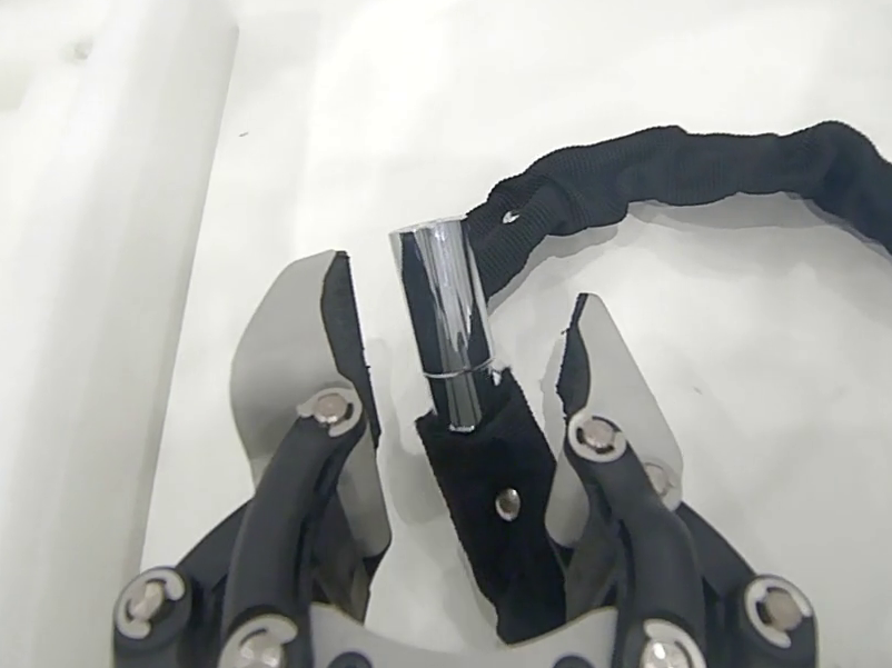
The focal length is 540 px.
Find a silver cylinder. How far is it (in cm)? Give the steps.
Pixel: (438, 273)
Edges: (427, 224), (475, 427)
Span in pixels = sqrt((475 - 427)**2 + (427 - 224)**2) = 209 px
True span ~ 4.5 cm
Depth = focal length * true span / span in pixels = 540 * 4.5 / 209 = 11.6 cm
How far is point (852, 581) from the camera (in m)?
0.126
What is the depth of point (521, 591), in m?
0.114
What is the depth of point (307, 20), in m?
0.215
